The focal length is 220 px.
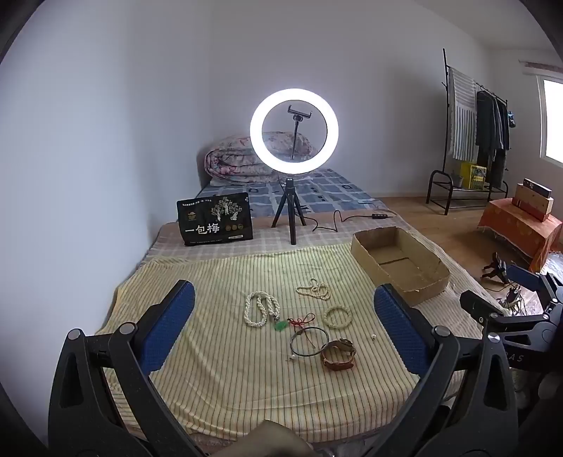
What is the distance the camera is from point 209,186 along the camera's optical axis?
1391mm

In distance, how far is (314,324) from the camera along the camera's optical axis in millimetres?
378

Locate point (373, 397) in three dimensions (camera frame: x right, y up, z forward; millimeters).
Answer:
(136, -262, 222)

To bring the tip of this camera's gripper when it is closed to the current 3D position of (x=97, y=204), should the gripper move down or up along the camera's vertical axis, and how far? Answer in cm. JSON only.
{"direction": "up", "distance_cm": 7.5}

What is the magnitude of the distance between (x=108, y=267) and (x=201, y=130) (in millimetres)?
1192

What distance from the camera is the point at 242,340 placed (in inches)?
13.64

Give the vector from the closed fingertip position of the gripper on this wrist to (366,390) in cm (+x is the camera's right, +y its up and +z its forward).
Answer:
(12.8, -22.2, 10.7)

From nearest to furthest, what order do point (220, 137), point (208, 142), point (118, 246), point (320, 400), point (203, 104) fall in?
point (320, 400), point (118, 246), point (203, 104), point (208, 142), point (220, 137)

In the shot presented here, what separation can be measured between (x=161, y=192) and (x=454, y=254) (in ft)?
5.384

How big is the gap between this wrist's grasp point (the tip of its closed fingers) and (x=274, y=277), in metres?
0.397

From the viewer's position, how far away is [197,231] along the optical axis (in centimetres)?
64.1

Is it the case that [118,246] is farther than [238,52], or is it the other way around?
[238,52]

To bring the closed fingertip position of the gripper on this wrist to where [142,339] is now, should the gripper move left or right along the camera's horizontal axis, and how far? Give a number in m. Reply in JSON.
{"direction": "left", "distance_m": 0.052}

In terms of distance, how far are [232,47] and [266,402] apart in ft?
6.834

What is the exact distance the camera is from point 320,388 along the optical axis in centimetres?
25.3

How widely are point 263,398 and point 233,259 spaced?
15.37 inches

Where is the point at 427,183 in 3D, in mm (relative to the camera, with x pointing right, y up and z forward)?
(1638, 431, 2022)

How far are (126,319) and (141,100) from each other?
0.647m

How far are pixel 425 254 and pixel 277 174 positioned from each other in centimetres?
108.3

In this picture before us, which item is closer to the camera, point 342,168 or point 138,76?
point 138,76

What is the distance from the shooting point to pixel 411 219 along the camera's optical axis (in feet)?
5.099

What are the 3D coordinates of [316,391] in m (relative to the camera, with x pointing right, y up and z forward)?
(0.052, -0.255, 0.248)

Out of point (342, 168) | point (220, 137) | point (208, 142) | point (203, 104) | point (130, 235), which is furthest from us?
point (342, 168)

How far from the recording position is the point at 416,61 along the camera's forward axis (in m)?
1.433

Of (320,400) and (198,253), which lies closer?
(320,400)

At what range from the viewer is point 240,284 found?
1.602 ft

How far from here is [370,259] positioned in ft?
1.545
